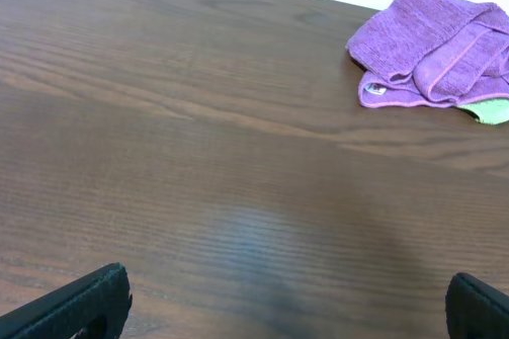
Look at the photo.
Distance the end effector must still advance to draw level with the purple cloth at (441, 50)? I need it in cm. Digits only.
34.2
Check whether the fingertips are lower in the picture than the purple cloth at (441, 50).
yes
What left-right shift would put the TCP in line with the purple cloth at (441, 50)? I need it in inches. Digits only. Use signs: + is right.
7.1
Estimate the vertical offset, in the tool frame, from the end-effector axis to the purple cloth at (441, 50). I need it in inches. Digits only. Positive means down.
-1.8
